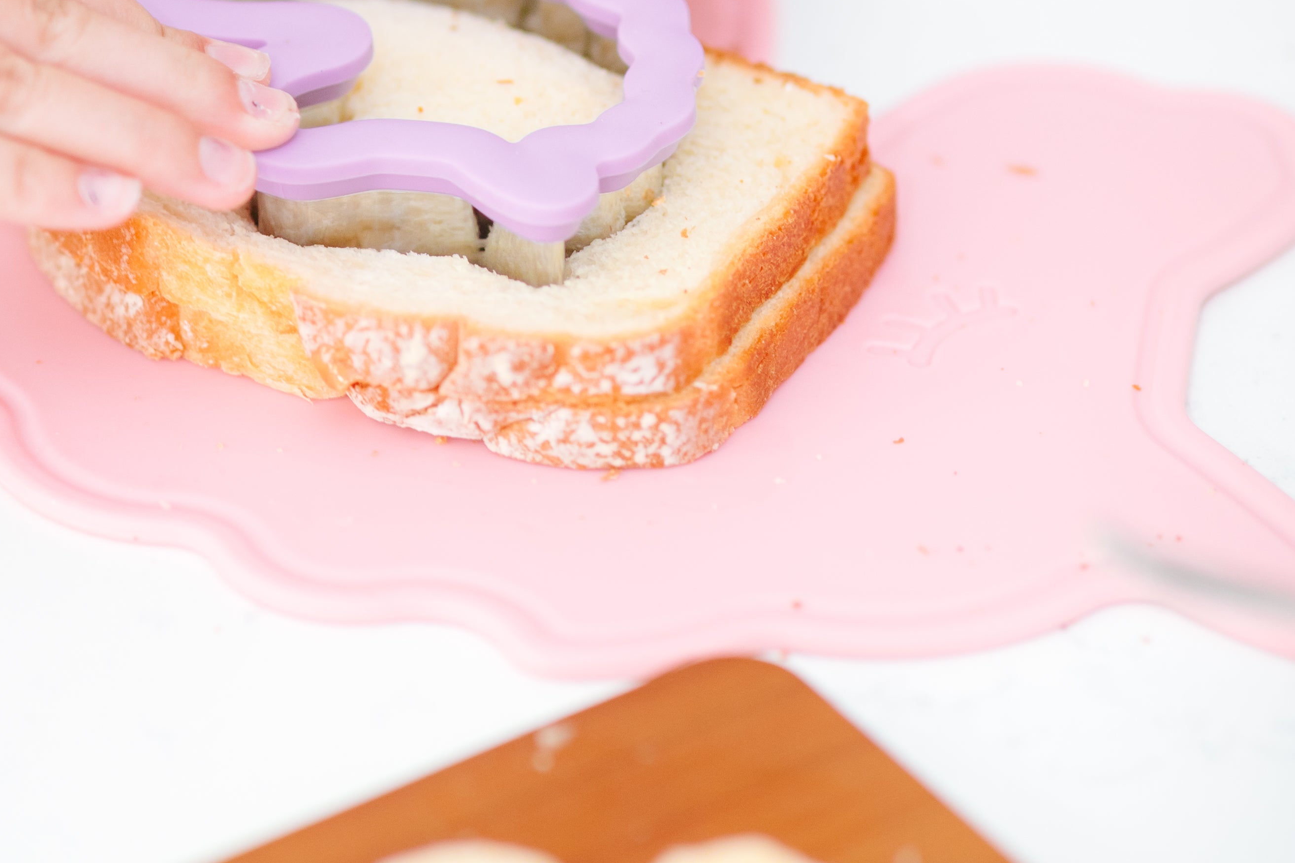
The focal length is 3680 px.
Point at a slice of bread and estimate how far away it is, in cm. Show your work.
Location: (507, 337)
Edges: (79, 304), (886, 240)
Span in the image = sqrt((886 - 79)^2 + (304 - 240)^2) = 810 px
Real span: about 12.4 cm
Depth = focal length * real span / span in the image = 3680 * 12.4 / 810 = 56.3 cm
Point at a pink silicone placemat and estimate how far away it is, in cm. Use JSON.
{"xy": [803, 490], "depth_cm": 54.7}
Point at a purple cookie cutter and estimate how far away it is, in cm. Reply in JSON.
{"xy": [343, 54], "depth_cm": 58.0}
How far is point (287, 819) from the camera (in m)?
0.500
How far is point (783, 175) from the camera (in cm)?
57.8
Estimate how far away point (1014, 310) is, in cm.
57.7
